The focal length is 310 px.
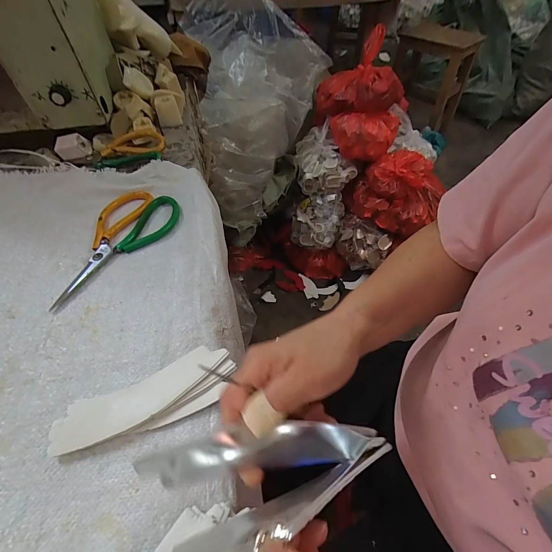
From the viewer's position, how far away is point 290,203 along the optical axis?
1225 mm

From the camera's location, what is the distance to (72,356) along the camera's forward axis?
31.5 centimetres

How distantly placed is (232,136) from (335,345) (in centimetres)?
88.6

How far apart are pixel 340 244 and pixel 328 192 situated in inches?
7.64

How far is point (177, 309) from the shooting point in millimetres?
342

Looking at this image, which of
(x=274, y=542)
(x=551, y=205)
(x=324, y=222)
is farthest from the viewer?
(x=324, y=222)

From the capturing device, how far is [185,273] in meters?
0.371

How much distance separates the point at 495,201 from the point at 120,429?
0.354 meters

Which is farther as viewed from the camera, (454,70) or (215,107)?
(454,70)

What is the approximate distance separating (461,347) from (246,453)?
175mm

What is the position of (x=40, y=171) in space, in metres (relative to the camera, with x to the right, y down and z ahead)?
(-0.348, -0.154, 0.464)

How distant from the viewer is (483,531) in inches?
8.56

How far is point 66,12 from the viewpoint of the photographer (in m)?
0.425

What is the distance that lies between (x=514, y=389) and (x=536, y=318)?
0.152 ft

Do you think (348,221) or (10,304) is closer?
(10,304)

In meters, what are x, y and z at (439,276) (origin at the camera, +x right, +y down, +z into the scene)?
(0.144, 0.001, 0.275)

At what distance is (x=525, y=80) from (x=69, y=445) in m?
2.845

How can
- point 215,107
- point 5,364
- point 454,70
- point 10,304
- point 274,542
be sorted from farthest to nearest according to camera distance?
point 454,70, point 215,107, point 10,304, point 5,364, point 274,542

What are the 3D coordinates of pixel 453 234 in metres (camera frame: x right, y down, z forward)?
(0.162, -0.038, 0.286)

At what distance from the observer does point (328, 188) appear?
1.103m

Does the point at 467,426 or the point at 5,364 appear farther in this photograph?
the point at 5,364

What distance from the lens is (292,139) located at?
1.103 metres

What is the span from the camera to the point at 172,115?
0.557 meters
